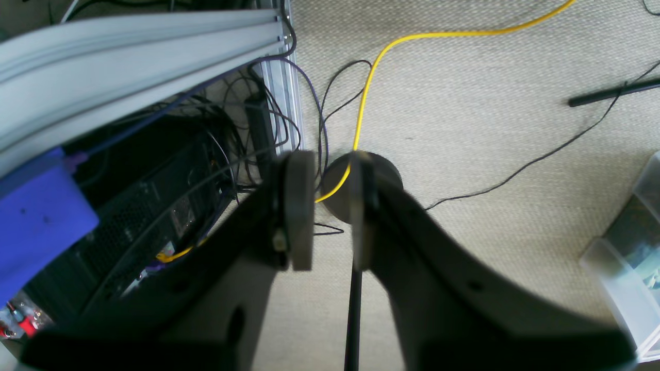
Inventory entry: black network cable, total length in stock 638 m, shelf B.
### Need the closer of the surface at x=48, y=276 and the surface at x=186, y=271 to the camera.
The surface at x=186, y=271.

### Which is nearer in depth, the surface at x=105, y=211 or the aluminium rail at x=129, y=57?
The aluminium rail at x=129, y=57.

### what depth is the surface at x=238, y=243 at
Roughly 2.9in.

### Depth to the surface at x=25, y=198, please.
Roughly 4.7in.

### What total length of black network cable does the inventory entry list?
The entry lists 638 m of black network cable.

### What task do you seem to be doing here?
Unclear; perhaps handling or tidying cables

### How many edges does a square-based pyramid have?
Eight edges

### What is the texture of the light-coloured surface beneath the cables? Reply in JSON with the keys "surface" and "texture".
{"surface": "light grey-beige", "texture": "fine speckled, carpet-like"}

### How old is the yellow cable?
I can't tell the yellow cable's age from a photo.

